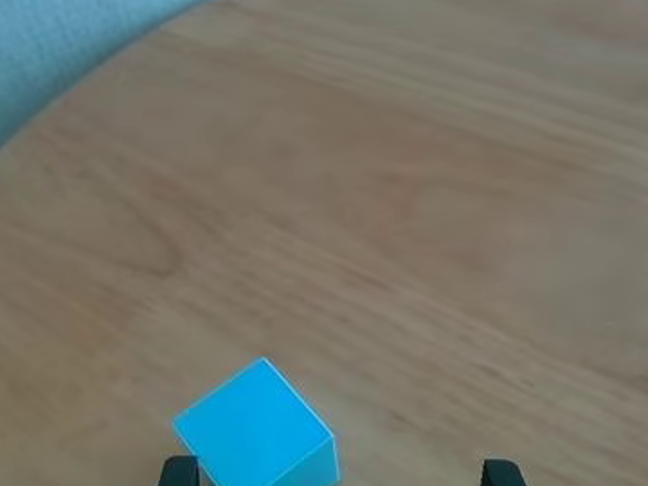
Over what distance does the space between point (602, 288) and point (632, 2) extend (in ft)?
0.529

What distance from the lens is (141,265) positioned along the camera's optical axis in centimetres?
25.1

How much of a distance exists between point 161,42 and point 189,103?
0.051 m

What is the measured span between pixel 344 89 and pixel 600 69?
10.5 centimetres

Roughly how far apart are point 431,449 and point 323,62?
18.5 cm

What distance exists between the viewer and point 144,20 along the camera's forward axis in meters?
0.355

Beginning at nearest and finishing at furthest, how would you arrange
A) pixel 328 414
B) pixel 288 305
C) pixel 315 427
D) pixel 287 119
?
pixel 315 427 → pixel 328 414 → pixel 288 305 → pixel 287 119

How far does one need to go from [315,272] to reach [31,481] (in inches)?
4.39

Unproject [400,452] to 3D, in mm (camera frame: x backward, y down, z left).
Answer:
(-198, 60, -22)

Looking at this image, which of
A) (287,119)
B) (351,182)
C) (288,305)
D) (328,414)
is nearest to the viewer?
(328,414)

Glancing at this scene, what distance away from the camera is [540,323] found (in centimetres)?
22.3

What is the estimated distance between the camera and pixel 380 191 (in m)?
0.265

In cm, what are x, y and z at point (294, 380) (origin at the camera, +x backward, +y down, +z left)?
(-21.6, 4.3, 0.9)

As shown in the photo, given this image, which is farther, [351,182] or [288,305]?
[351,182]

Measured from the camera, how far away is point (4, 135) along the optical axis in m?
0.355

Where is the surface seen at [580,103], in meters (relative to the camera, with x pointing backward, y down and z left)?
(-0.287, -0.054, -0.101)

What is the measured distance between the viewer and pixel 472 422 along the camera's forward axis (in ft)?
0.665

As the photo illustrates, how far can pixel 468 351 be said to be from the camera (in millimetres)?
218

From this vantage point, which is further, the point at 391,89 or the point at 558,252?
the point at 391,89

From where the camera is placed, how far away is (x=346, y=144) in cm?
28.3

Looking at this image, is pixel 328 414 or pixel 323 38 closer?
pixel 328 414

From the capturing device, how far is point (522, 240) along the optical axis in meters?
0.245

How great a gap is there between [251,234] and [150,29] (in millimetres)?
158
